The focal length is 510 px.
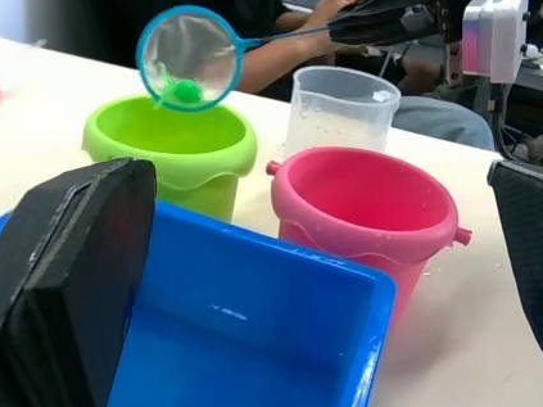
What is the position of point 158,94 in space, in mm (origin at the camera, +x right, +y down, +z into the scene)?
(-77, -74, 345)

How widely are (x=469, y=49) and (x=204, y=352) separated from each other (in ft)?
0.75

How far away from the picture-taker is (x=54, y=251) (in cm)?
6.3

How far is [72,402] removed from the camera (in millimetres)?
67

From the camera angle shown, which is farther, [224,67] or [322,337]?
[224,67]

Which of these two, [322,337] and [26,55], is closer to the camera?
[322,337]

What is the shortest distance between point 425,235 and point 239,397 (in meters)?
0.13

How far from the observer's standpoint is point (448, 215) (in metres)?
0.28

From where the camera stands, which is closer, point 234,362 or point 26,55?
point 234,362

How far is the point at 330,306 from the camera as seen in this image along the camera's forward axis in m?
0.26

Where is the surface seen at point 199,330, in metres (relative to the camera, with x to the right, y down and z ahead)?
(-0.041, 0.072, 0.290)

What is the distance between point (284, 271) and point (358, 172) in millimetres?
107

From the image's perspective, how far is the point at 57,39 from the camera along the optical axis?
0.89 metres

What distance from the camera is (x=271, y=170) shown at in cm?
32.2

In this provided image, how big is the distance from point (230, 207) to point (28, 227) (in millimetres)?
275

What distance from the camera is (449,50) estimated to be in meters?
0.32

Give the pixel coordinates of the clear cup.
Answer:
(342,111)

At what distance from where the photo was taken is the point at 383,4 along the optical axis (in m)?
0.35
